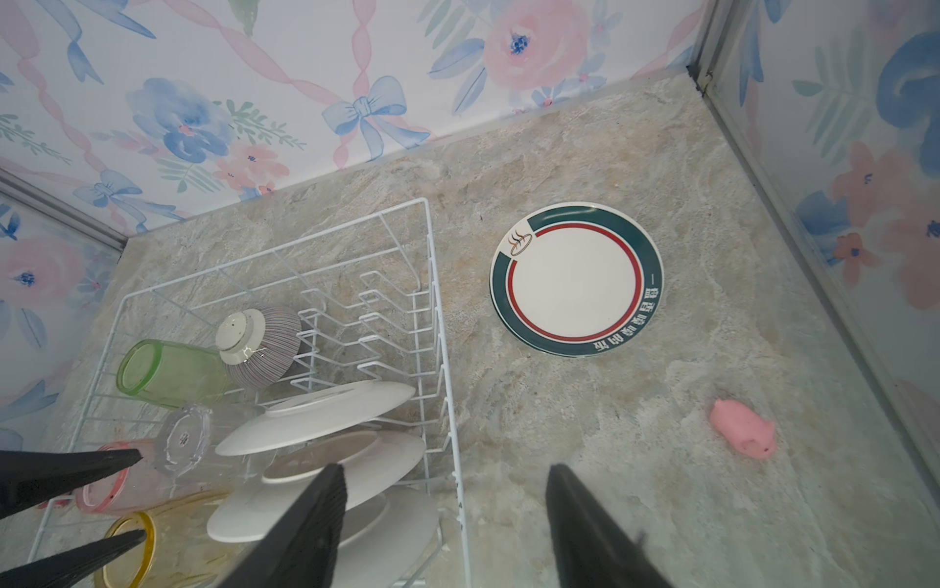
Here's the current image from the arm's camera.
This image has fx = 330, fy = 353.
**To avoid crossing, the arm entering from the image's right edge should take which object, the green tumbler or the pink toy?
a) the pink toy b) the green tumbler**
a

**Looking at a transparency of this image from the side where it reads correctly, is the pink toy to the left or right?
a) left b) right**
b

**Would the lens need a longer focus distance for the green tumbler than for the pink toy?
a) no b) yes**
b

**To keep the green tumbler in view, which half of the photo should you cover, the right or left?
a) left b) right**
b

